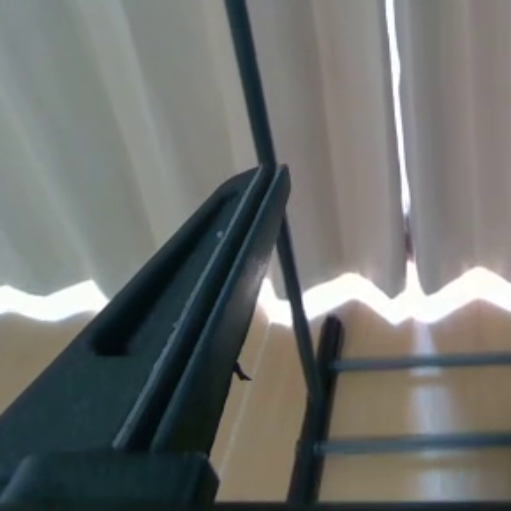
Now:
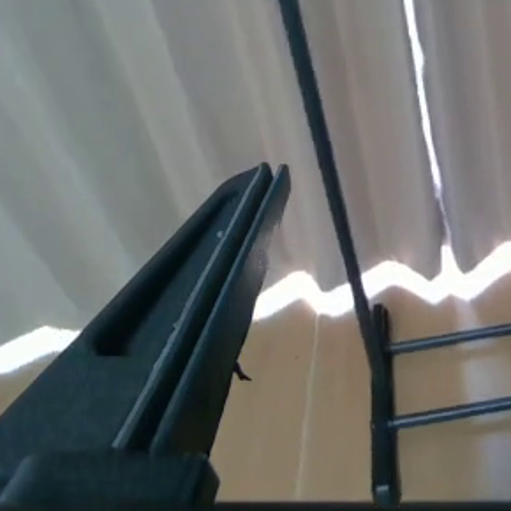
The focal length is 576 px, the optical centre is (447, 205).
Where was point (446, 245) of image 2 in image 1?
[412, 264]
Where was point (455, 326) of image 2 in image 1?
[410, 351]
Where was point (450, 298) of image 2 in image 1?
[410, 320]
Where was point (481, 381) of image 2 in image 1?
[427, 412]
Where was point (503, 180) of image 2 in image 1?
[477, 204]
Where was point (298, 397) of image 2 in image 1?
[232, 405]
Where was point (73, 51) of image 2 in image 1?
[42, 23]
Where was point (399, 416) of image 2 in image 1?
[330, 439]
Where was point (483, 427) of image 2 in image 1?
[415, 464]
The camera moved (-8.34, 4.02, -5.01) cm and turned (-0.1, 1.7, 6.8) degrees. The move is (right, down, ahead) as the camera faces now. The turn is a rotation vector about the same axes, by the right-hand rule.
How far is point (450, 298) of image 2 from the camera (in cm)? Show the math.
Same point in image 1: (410, 320)
Lens distortion: small
With the camera's turn undone = (410, 320) rotated by (0.1, -1.7, -6.8) degrees = (407, 324)
Disparity in x = 407 - 450 = -43 px
Pixels from centre = 407 - 447 = -40 px
Depth = (focal length * move right - pixels from centre * move ahead) / disparity = (576 * (-8.34) - (-40) * (-5.01)) / (-43) = (-4803.84 - 200.4) / (-43) = -5004.24 / (-43) = 116.4 cm
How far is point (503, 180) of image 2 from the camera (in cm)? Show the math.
Same point in image 1: (477, 204)
Lens distortion: small
With the camera's turn undone = (477, 204) rotated by (0.1, -1.7, -6.8) degrees = (460, 200)
Disparity in x = 460 - 503 = -43 px
Pixels from centre = 460 - 447 = 13 px
Depth = (focal length * move right - pixels from centre * move ahead) / disparity = (576 * (-8.34) - 13 * (-5.01)) / (-43) = (-4803.84 - (-65.13)) / (-43) = -4738.71 / (-43) = 110.2 cm
